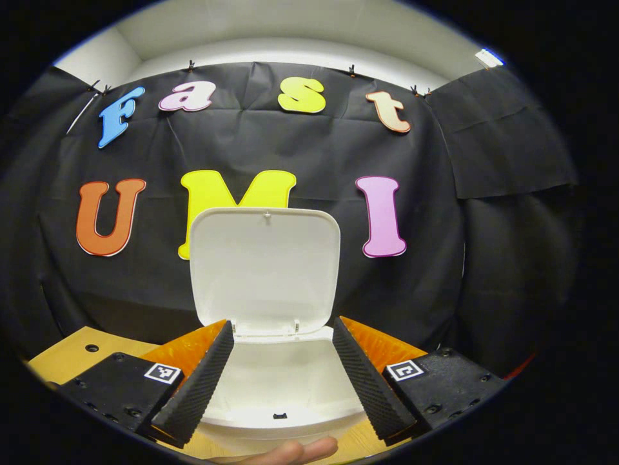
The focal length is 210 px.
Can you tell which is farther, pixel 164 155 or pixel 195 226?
pixel 164 155

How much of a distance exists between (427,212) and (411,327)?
0.463 metres

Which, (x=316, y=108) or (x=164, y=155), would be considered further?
(x=316, y=108)

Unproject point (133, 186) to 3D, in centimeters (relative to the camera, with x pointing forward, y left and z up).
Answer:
(44.5, 53.1, 16.9)

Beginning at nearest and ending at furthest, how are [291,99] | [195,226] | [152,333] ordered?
[195,226] → [152,333] → [291,99]

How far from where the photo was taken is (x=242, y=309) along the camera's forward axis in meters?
0.231

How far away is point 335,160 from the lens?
66.6 centimetres

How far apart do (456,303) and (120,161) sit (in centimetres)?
131.3

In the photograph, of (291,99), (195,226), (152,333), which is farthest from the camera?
(291,99)

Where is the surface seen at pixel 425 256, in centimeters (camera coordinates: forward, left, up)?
(63.5, -40.5, -9.0)

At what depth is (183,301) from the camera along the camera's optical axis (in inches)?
18.03

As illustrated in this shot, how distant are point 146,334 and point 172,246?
33.4cm

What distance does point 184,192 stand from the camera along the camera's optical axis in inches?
19.80

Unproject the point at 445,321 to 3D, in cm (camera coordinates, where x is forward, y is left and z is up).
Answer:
(58.5, -52.8, -36.9)

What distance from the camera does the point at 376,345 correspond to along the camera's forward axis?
10.0 cm

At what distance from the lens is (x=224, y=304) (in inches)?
8.78

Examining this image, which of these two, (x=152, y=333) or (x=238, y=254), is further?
(x=152, y=333)

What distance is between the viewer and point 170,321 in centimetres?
43.5

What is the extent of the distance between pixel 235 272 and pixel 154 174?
1.711ft

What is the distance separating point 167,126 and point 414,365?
0.827 m

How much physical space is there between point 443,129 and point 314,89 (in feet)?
1.985

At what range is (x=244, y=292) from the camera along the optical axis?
228 millimetres

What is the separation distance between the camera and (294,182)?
0.610m
